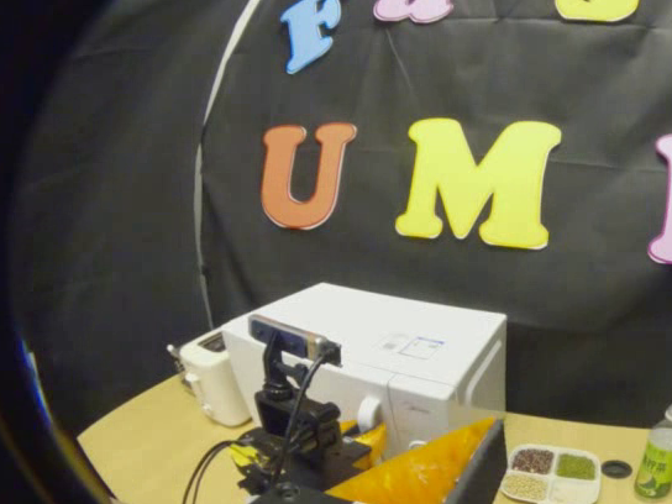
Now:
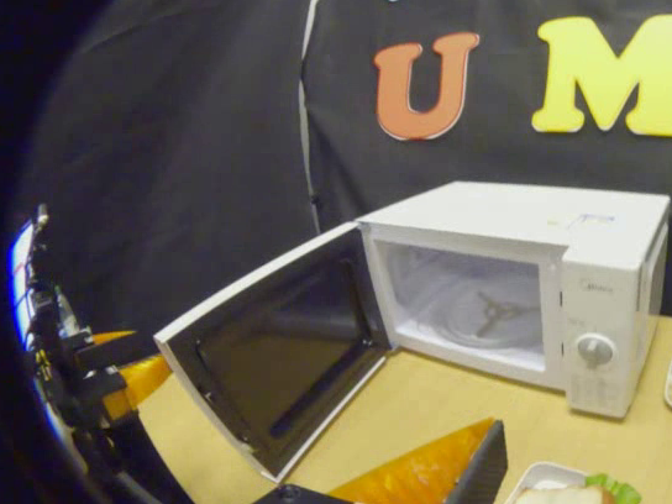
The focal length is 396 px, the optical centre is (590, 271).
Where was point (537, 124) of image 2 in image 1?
[400, 228]
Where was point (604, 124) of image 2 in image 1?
[460, 233]
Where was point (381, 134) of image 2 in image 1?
[263, 217]
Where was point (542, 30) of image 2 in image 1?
[413, 129]
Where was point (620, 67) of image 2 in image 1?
[478, 175]
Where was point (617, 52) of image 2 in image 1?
[477, 159]
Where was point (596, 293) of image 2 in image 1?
[417, 414]
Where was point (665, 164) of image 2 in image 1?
[513, 274]
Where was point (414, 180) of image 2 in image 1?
[290, 268]
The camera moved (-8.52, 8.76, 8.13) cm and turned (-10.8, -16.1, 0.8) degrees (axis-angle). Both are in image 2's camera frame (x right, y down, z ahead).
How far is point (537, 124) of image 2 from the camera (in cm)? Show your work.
Same point in image 1: (400, 228)
Lens distortion: too large to triangulate
Depth by eye: about 79.3 cm
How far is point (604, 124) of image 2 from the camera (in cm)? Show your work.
Same point in image 1: (460, 233)
Lens distortion: too large to triangulate
Depth by eye: about 77.2 cm
